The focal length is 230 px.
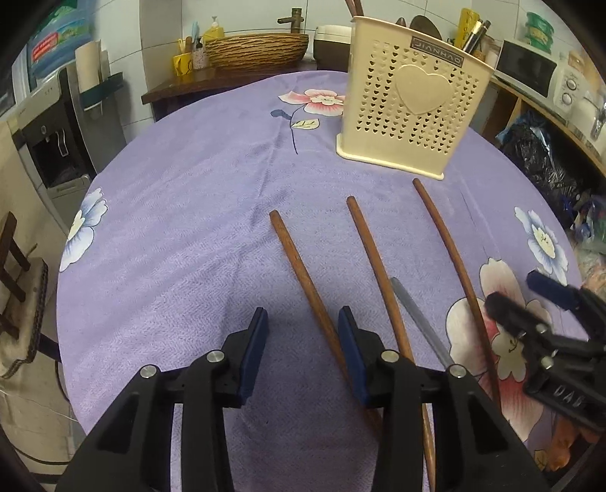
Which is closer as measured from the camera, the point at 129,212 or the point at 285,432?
the point at 285,432

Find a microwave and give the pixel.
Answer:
(527, 72)

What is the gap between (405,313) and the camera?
13.4cm

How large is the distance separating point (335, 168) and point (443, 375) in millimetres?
198

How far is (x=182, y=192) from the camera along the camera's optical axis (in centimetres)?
18.2

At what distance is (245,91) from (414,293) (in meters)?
0.45

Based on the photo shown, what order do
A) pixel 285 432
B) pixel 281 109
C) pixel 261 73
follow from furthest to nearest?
pixel 261 73 > pixel 281 109 > pixel 285 432

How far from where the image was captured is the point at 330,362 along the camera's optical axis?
11.4cm

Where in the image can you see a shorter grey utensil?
(420, 318)

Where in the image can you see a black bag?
(542, 163)

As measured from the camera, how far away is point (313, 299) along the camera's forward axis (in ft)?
0.44

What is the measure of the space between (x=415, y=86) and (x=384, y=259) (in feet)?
0.52

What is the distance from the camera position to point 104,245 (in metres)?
0.14

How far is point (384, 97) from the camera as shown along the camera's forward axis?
167 mm

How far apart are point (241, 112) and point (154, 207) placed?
0.694 feet

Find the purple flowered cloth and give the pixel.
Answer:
[189, 227]

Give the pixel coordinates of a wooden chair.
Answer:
[19,284]

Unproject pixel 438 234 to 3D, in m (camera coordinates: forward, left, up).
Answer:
(0.177, -0.116, 0.017)

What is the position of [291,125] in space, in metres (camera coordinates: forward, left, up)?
(0.264, 0.015, 0.164)

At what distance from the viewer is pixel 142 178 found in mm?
194

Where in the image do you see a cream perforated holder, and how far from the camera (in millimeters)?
(413, 110), 170 millimeters

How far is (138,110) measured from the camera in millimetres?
584

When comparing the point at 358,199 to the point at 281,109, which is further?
the point at 281,109
